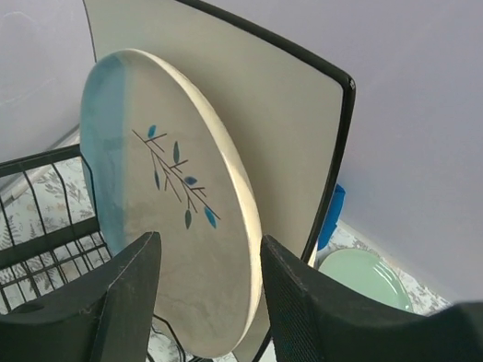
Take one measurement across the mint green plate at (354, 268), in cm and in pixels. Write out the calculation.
True size ≈ 16.2 cm
Opposite edges: (329, 255), (407, 294)
Size in the image = √((407 − 329)² + (294 − 255)²) = 87 px
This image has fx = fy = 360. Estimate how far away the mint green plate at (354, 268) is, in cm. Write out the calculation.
Depth = focal length × true size ÷ size in the image = 360 × 16.2 ÷ 87 = 67.0 cm
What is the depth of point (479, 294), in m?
0.68
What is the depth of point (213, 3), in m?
0.55
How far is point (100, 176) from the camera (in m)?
0.29
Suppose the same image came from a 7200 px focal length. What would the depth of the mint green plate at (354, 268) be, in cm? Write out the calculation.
Depth = focal length × true size ÷ size in the image = 7200 × 16.2 ÷ 87 = 1340.7 cm
